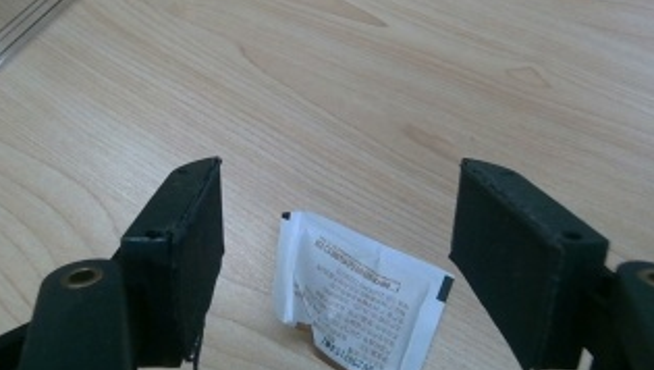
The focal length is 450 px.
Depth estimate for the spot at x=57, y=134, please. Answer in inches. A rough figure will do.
8 inches

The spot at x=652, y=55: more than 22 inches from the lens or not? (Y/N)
N

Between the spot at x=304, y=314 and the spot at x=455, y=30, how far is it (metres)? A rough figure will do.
0.16 metres

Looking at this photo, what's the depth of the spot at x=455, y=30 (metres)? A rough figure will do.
0.23 metres

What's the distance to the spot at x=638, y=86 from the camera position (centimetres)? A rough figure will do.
22 centimetres

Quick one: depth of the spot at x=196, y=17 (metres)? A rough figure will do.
0.23 metres

